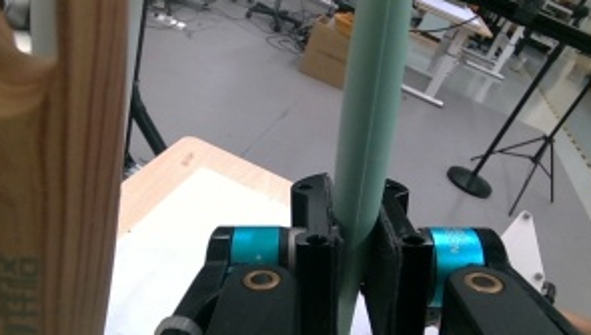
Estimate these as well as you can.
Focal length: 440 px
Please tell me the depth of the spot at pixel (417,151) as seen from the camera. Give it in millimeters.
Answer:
2654
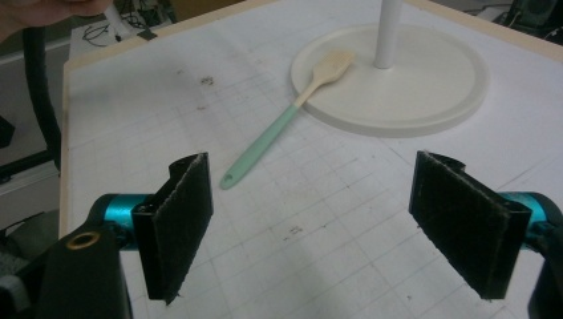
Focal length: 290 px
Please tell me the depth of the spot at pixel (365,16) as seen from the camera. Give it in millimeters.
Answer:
436
